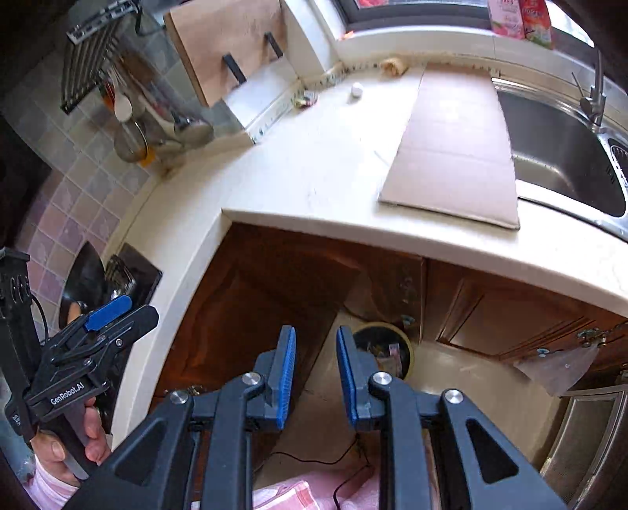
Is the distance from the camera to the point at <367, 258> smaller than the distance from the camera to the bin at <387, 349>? yep
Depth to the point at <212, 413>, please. Depth: 6.3 cm.
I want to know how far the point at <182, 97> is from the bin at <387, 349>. I'd say 96.8 cm.
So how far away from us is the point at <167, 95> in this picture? Its depth is about 37.4 cm.
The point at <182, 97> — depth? Somewhere near 38.2 cm.
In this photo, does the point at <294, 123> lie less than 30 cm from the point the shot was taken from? nope
